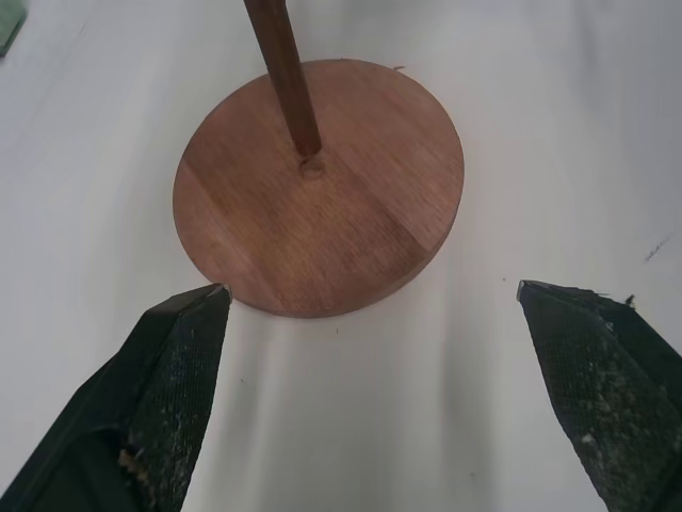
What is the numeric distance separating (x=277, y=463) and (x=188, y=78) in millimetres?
225

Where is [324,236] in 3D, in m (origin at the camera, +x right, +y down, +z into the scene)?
(-0.007, -0.009, 0.189)

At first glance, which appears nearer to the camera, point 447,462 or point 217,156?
point 447,462

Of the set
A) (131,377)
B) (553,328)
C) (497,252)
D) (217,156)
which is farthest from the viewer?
(217,156)

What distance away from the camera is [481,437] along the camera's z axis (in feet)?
0.518

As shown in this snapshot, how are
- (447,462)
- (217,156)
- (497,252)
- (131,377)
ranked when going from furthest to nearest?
1. (217,156)
2. (497,252)
3. (447,462)
4. (131,377)

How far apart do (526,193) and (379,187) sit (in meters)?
0.068

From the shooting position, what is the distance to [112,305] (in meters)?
0.209

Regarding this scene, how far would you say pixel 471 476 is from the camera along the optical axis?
0.154 metres

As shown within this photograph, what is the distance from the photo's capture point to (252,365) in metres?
0.185

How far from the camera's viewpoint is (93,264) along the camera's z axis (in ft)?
0.722

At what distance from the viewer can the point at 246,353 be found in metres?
0.187

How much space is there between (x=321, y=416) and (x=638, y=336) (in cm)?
12.8

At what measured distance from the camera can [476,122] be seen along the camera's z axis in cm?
21.1

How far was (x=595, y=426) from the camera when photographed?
0.241ft

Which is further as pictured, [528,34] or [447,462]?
[528,34]

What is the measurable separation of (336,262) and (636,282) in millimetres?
124

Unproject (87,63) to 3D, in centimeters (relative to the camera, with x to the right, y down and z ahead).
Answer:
(-17.3, -13.3, 28.4)

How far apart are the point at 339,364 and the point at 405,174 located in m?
0.091

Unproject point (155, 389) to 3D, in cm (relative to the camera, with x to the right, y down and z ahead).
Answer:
(-2.9, 2.1, 6.5)

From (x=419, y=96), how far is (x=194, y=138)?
12.0 centimetres

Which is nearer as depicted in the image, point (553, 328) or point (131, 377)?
point (131, 377)

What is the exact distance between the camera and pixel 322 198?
197 mm
